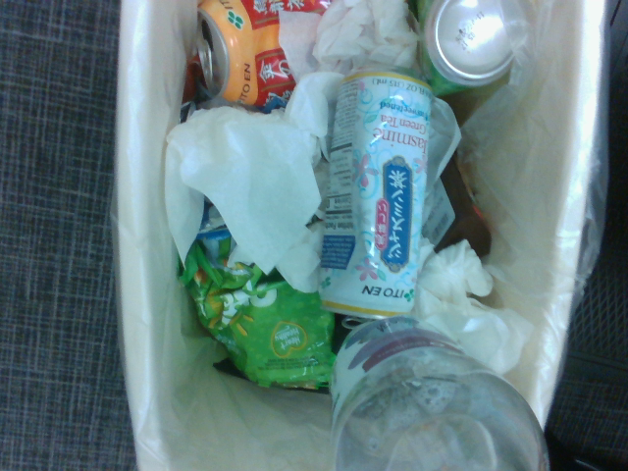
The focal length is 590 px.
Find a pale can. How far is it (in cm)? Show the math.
Location: (378, 195)
Opposite edges: (363, 317), (389, 73)
Apparent span = sqrt((389 - 363)^2 + (317 - 73)^2) = 245 px
Actual span ≈ 13.6 cm
Depth = focal length * actual span / apparent span = 590 * 13.6 / 245 = 32.8 cm
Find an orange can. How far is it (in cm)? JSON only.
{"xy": [238, 54], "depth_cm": 34.6}
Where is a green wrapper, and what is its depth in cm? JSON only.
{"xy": [273, 333], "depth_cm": 38.3}
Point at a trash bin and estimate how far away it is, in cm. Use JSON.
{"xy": [147, 294], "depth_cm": 27.3}
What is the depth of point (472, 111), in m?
0.370
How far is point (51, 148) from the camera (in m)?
0.632
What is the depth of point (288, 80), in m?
0.365
